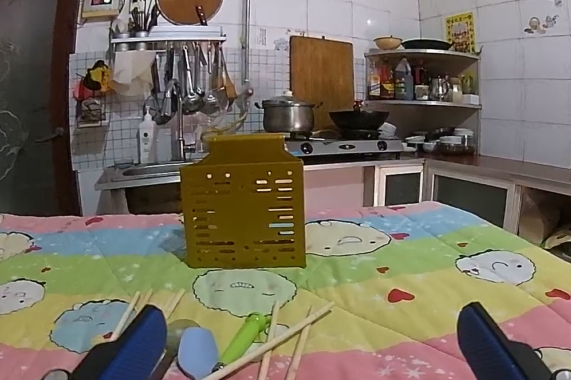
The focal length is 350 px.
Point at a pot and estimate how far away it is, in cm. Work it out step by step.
Position in the image: (287, 114)
Endpoints: (263, 110), (313, 113)
Apparent span = sqrt((313 - 263)**2 + (113 - 110)**2) = 50 px
Actual span ~ 23.3 cm
Distance = focal length * actual span / apparent span = 350 * 23.3 / 50 = 163.1 cm
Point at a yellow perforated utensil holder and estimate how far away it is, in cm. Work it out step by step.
Position in the image: (243, 201)
Endpoints: (182, 203), (304, 199)
Apparent span = sqrt((304 - 182)**2 + (203 - 199)**2) = 122 px
Actual span ~ 15.0 cm
Distance = focal length * actual span / apparent span = 350 * 15.0 / 122 = 43.0 cm
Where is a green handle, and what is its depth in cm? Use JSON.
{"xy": [256, 323], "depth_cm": 30.0}
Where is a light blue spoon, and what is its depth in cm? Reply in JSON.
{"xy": [199, 354], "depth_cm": 24.4}
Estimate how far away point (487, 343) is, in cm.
8.4
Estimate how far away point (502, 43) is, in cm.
175.5
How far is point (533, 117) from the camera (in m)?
1.674
